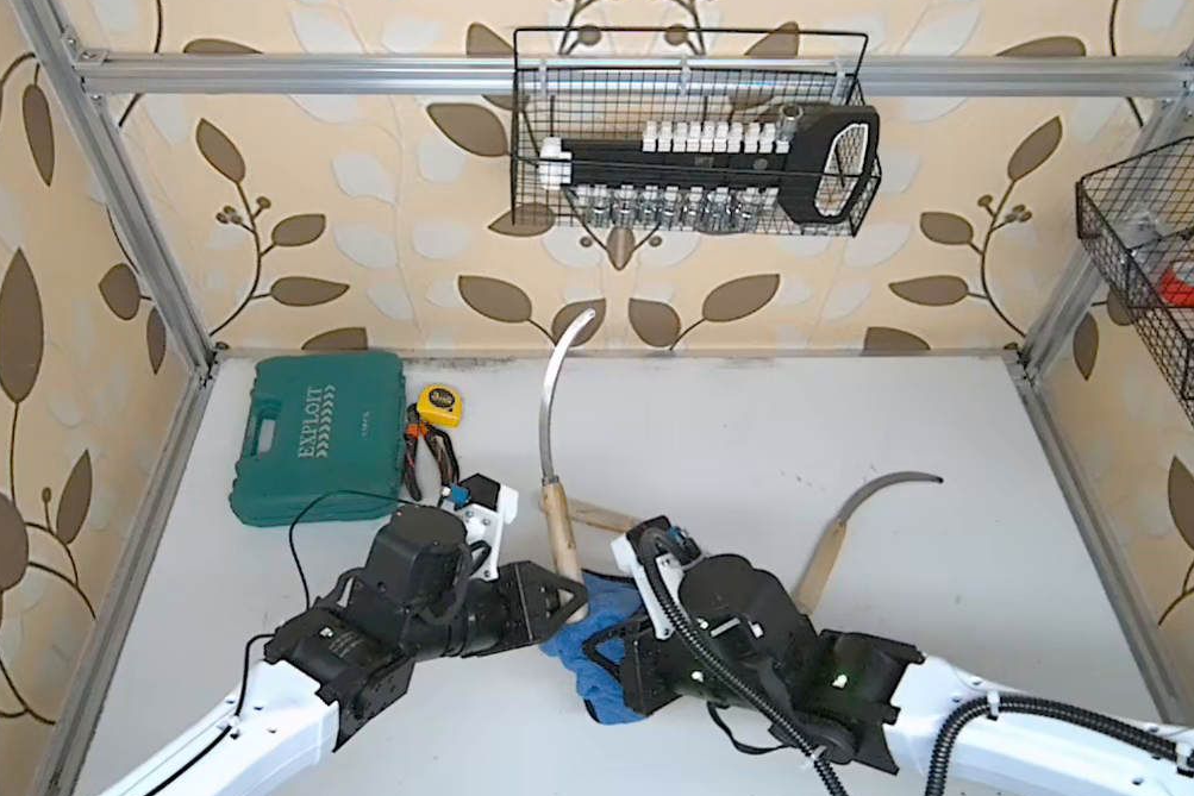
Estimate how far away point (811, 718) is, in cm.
58.1
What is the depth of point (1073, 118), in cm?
99.8
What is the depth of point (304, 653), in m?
0.575
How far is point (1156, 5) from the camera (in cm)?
89.1
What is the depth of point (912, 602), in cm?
98.2
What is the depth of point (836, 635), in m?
0.630
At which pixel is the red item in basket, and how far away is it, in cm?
(1173, 290), 82.8 cm
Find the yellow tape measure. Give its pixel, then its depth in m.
(439, 403), 1.146 m
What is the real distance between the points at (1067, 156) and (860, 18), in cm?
31.6
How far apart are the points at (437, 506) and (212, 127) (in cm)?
62.1
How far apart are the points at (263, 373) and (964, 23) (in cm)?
91.7
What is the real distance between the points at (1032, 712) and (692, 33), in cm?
72.7
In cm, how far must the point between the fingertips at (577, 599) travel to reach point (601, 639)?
4.6
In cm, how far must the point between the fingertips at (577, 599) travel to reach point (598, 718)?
11.7
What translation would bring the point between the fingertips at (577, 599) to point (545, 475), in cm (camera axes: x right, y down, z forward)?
-2.9, -11.0, 3.3
